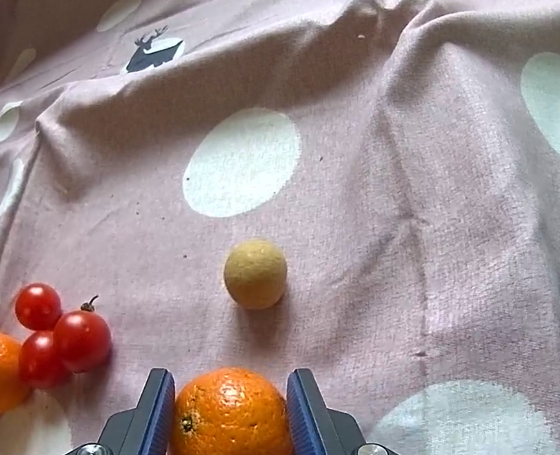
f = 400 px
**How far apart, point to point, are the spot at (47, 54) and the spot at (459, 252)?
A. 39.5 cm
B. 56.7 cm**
B

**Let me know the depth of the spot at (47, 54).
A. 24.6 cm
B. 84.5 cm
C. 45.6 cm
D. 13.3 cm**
C

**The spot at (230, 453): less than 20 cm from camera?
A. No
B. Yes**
B

